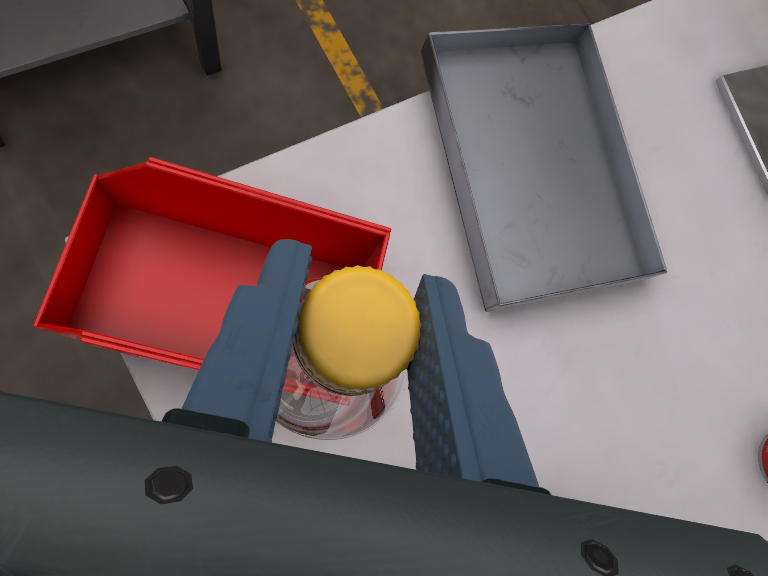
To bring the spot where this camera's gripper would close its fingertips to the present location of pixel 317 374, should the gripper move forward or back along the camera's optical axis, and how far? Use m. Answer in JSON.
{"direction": "back", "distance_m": 0.025}

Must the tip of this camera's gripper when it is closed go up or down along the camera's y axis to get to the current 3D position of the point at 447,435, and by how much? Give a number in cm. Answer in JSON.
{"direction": "down", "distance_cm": 2.7}

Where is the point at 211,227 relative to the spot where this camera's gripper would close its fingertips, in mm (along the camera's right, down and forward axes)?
(-152, -56, 334)

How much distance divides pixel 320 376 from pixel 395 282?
3.0 centimetres

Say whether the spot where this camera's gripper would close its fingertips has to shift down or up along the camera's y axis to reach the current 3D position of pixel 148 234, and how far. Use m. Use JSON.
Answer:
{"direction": "up", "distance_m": 0.049}

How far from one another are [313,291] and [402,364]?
0.028 m

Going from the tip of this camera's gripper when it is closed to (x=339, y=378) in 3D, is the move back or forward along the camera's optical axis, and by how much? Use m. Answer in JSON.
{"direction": "back", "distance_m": 0.028}

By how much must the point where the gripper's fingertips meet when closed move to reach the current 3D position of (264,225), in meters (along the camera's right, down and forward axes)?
(-0.094, -0.053, 0.294)

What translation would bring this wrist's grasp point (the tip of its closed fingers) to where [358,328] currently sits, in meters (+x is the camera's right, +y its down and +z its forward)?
(0.001, 0.010, -0.024)

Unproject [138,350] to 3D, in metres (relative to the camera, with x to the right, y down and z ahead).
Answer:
(-0.164, 0.042, 0.352)

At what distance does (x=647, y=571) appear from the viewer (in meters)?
0.064

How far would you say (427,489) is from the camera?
65mm

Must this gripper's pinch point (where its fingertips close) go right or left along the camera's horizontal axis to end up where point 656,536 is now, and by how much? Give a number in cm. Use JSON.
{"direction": "right", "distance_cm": 4.3}

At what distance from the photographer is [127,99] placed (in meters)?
1.272

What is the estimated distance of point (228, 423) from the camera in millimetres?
77

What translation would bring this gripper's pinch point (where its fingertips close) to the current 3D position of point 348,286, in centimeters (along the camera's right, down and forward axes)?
(-0.2, 0.0, -2.2)

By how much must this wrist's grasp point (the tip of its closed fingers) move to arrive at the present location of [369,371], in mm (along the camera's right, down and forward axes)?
(4, 20, -26)

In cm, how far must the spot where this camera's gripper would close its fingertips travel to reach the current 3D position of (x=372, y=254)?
29.9

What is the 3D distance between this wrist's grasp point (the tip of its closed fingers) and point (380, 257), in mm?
249

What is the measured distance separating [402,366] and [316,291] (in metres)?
0.028
